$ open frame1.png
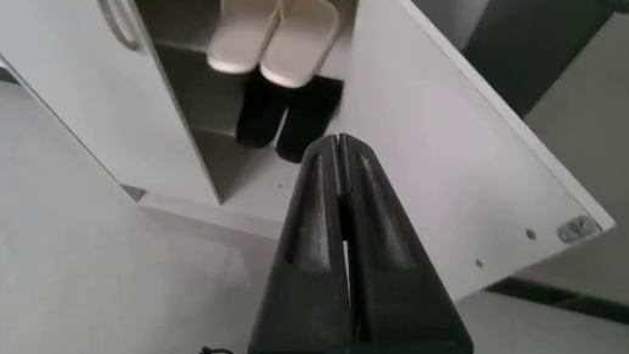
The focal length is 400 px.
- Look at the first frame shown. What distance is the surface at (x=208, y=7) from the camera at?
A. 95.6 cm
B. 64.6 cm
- B
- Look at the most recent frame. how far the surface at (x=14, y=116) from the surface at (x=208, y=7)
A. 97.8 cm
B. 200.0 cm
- A
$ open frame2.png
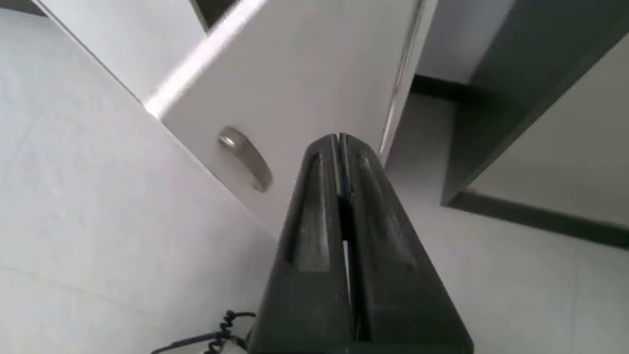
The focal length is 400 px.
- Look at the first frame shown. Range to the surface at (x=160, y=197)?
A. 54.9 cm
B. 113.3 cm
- B
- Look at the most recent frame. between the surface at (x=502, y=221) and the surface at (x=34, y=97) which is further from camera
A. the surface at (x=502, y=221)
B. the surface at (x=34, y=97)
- B
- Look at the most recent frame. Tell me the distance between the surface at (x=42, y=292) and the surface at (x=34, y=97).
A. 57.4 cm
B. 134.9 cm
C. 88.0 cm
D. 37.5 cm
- A
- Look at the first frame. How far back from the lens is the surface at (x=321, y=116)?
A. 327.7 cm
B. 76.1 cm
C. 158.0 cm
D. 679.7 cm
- B
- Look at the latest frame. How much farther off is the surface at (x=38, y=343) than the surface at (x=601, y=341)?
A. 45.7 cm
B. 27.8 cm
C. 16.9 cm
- C
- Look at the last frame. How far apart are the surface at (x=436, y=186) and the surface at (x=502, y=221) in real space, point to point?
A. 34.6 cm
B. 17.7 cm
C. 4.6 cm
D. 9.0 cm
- B
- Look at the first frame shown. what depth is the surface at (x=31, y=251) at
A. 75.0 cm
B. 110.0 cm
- B
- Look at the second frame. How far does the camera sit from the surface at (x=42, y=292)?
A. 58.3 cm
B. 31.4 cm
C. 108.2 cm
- C
